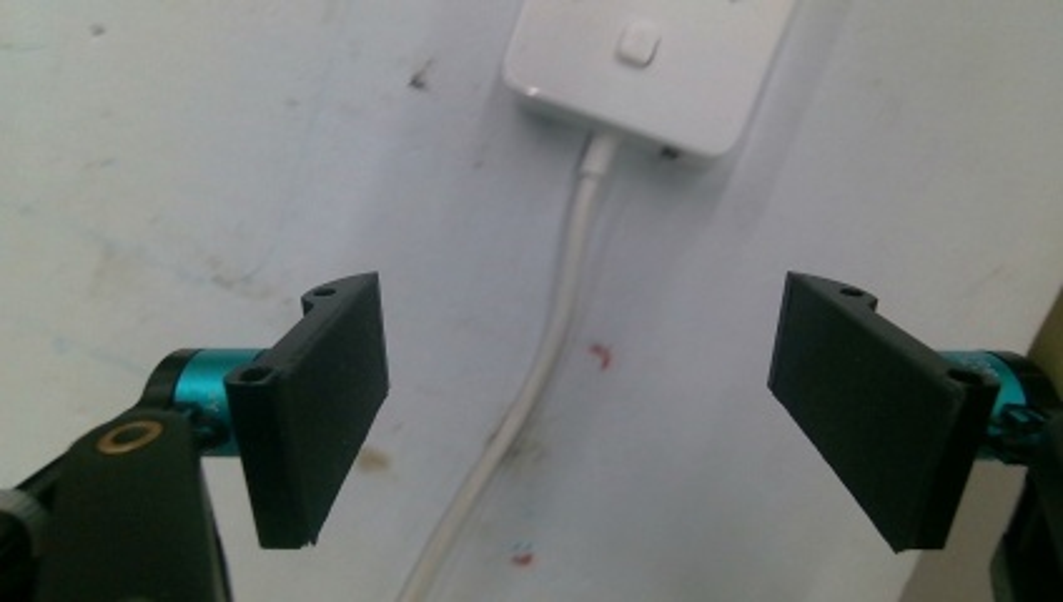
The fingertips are 0.11 m off the table.
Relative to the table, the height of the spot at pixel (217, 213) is 0.00 m.
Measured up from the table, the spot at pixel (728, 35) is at 0.03 m.
